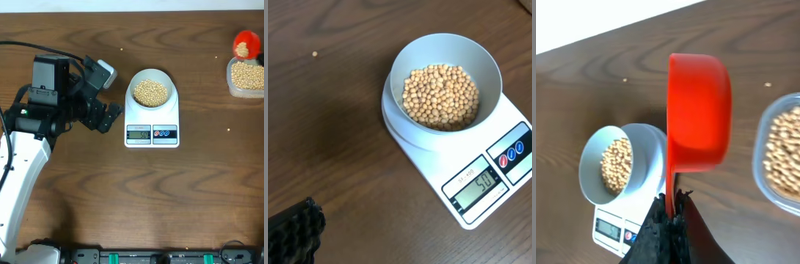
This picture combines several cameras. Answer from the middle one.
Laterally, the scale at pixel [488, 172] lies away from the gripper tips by 2.8 inches right.
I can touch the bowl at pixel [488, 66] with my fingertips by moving 2.6 inches right, 0.8 inches up and 8.1 inches forward.
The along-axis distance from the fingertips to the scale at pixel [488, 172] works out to 6.6 inches.
